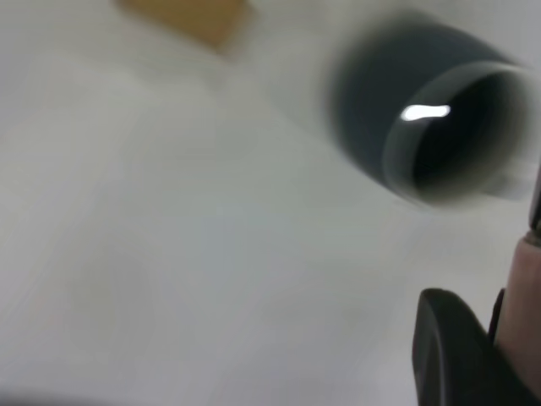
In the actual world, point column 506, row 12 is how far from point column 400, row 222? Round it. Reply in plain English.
Around 16 cm, point to point.
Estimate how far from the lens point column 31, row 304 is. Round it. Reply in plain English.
It's 34 cm away.
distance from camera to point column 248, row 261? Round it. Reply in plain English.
The depth is 37 cm.
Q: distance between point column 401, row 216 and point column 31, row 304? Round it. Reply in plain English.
Approximately 26 cm.
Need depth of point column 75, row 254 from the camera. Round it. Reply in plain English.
Roughly 33 cm.
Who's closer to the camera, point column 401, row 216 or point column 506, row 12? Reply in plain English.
Point column 506, row 12, it seems.
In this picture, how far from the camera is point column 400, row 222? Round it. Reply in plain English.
Roughly 39 cm from the viewpoint.
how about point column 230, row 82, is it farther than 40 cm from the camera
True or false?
false
